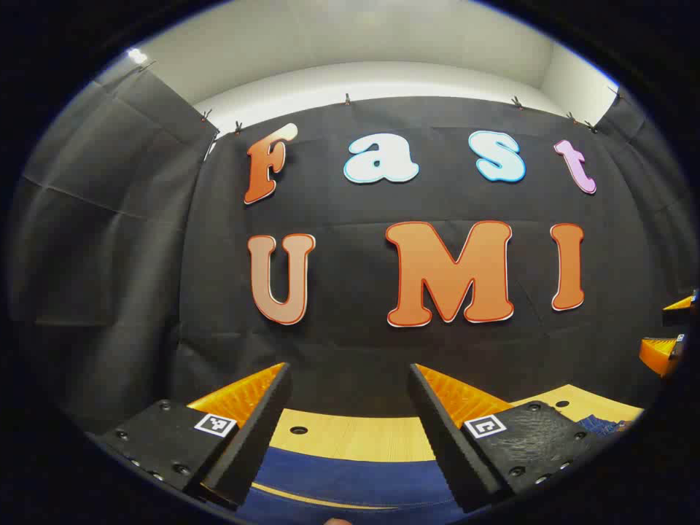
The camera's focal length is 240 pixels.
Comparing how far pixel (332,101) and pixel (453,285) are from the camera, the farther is pixel (332,101).
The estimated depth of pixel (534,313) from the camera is 0.53 m.
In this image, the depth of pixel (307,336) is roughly 0.69 m.
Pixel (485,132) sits 0.61 m from the camera.
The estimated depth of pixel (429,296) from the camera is 0.62 m.
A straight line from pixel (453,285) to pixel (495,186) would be 0.39 m long.
